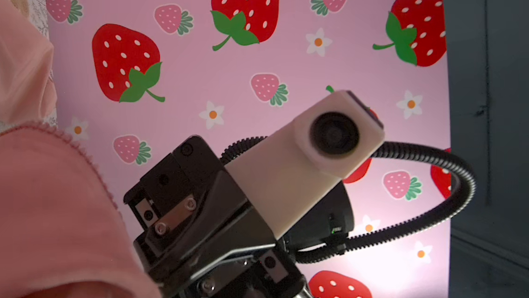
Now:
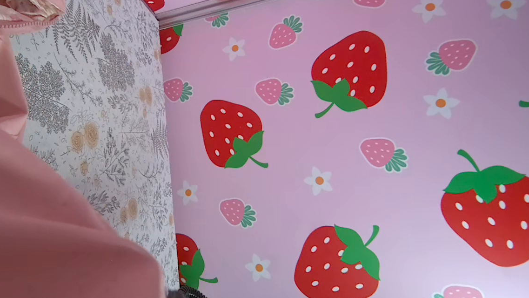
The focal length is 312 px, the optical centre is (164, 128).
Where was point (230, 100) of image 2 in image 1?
[126, 25]
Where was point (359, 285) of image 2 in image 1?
hidden
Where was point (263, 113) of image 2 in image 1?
[161, 43]
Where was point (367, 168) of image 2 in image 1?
[255, 102]
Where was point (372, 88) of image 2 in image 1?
[265, 23]
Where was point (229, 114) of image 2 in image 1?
[125, 41]
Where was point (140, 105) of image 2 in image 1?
[12, 11]
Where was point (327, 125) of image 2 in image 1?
[223, 58]
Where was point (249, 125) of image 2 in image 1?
[147, 55]
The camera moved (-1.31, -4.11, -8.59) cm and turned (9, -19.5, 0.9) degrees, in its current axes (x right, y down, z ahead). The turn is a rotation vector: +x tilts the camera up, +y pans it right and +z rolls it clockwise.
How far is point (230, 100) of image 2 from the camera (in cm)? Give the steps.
Match in image 1: (126, 25)
Lens distortion: small, but non-square pixels can throw off triangulation
Estimated depth ≈ 85.7 cm
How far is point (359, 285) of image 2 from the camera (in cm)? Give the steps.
Match in image 1: hidden, so can't triangulate
Estimated depth ≈ 71.5 cm
